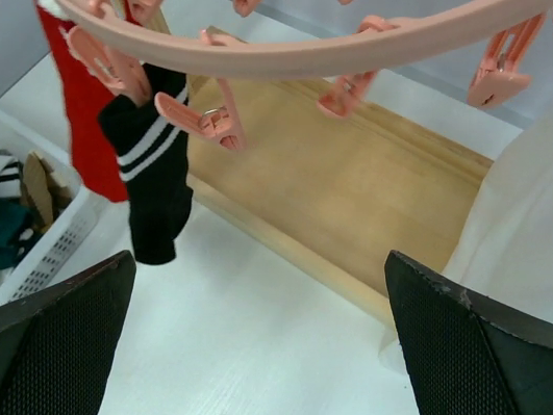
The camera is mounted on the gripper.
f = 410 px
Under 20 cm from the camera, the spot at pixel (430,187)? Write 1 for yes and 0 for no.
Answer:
0
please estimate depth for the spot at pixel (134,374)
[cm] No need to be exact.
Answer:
49 cm, roughly.
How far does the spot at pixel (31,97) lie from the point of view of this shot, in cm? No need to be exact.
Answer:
Somewhere near 68 cm.
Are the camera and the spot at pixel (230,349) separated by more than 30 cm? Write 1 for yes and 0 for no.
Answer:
1
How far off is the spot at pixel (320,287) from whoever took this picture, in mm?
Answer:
Roughly 509 mm.
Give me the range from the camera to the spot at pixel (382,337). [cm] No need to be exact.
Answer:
The spot at pixel (382,337) sits about 48 cm away.
